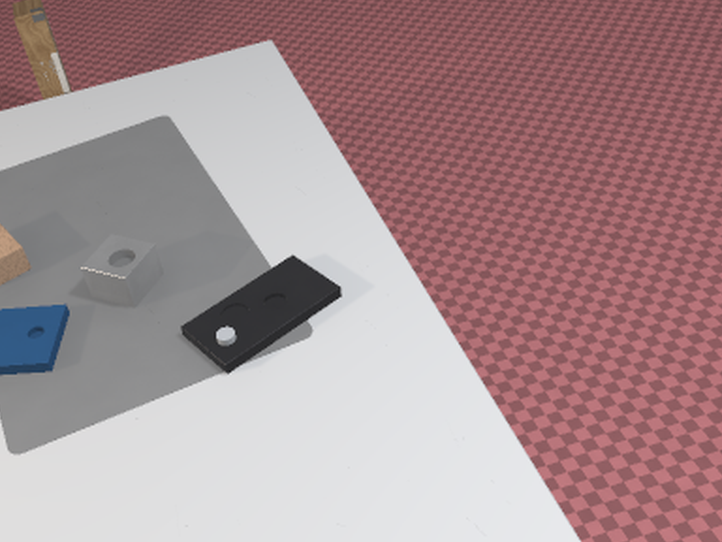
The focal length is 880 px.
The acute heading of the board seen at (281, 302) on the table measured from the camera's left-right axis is 43°.
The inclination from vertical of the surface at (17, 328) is 89°.
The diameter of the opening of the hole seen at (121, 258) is 3.4 cm.
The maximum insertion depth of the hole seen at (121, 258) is 1.3 cm.
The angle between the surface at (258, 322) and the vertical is 89°.
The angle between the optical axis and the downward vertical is 49°.
